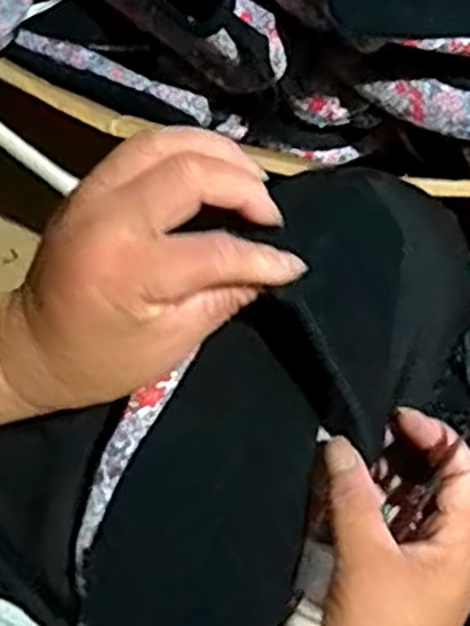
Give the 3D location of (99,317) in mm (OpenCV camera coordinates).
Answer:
(-51, 0, 332)

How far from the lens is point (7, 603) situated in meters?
0.43

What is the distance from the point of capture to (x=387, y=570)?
1.196ft

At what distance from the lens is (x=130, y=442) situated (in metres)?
0.40

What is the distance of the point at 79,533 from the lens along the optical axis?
0.41m

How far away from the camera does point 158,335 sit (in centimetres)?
34.3

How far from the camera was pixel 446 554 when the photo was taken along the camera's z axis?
1.216 ft

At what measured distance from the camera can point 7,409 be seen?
37.0 cm

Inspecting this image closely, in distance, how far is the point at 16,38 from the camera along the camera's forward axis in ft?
2.06

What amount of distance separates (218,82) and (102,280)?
29.8cm

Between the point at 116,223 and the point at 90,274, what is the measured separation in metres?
0.02

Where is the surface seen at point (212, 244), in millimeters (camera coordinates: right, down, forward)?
(-8, -27, 328)

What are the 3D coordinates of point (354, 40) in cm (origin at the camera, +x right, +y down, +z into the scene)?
(8.0, -18.4, 54.1)

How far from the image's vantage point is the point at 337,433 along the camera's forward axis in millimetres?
403
